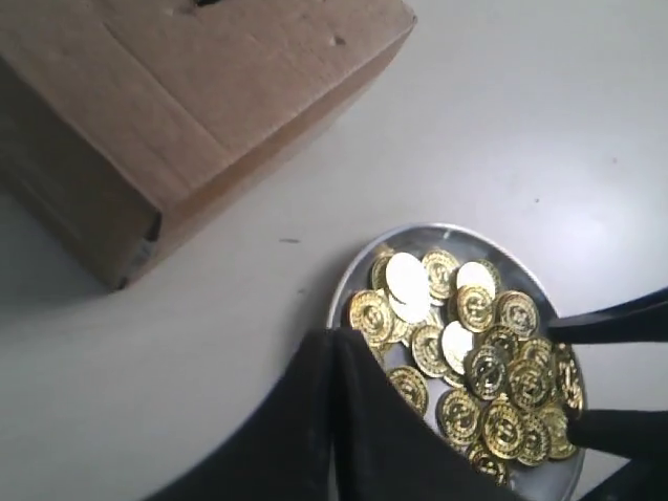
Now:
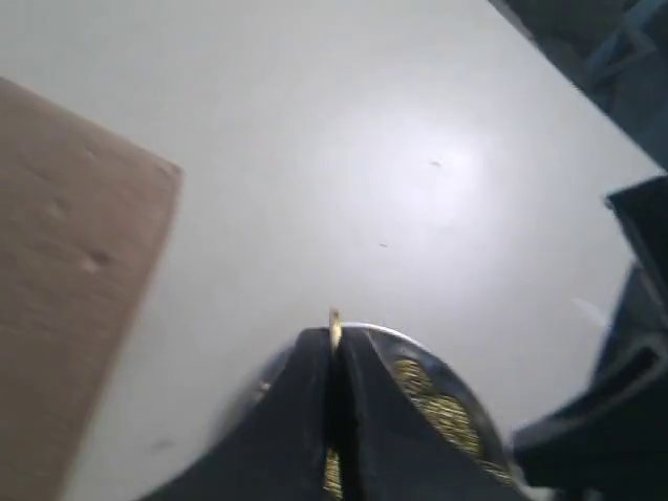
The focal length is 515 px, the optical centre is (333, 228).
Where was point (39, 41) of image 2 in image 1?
out of view
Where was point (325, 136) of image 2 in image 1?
[513, 91]
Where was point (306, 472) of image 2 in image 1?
on the gripper
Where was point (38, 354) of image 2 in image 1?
[279, 78]
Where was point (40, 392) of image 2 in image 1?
[272, 103]
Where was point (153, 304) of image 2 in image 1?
[326, 148]
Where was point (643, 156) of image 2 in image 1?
out of view
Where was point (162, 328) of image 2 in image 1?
[327, 169]
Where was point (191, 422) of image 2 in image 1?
[324, 250]
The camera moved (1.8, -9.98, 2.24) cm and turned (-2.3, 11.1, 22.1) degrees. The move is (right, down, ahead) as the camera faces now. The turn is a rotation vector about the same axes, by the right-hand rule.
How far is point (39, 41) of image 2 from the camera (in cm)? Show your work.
Match in image 1: out of view, so can't triangulate
Depth by eye ≈ 39.1 cm
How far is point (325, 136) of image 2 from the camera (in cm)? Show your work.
Match in image 1: (513, 91)
Lens distortion: small
With the camera's turn undone = (513, 91) rotated by (2.3, -11.1, -22.1) degrees = (345, 37)
Parallax in y = 37 - 136 = -99 px
Pixels from centre = 37 - 228 = -191 px
Depth = (focal length · move down - pixels from centre · move ahead) / parallax = (515 · (-9.98) - (-191) · 2.24) / (-99) = (-5139.7 - (-427.84)) / (-99) = -4711.86 / (-99) = 47.6 cm
